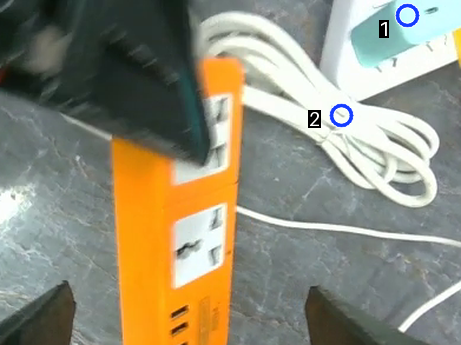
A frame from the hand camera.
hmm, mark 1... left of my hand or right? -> right
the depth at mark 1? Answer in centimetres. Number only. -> 23.6
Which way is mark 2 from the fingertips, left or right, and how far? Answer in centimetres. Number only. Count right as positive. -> 9.1
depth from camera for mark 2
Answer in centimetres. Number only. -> 28.2
